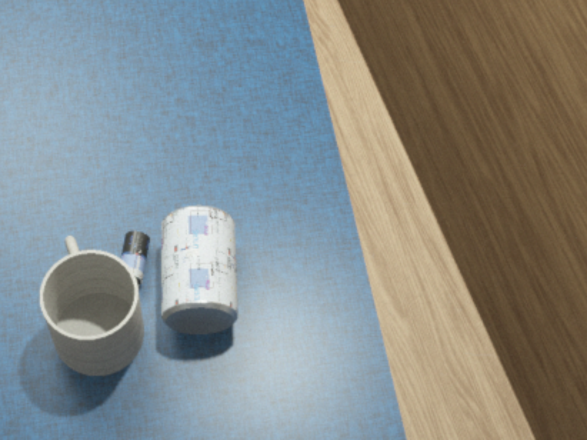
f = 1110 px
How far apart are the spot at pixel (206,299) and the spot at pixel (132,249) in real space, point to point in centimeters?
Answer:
11.8
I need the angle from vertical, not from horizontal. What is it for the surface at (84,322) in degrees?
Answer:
90
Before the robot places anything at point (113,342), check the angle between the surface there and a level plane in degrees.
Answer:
90
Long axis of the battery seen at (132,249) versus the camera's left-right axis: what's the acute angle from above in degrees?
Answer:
84
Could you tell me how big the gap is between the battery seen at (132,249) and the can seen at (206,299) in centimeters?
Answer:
1.7
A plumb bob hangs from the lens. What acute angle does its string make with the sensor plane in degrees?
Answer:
61
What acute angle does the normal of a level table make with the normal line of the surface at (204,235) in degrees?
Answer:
11
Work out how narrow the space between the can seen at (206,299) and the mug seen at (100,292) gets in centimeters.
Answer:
1.9
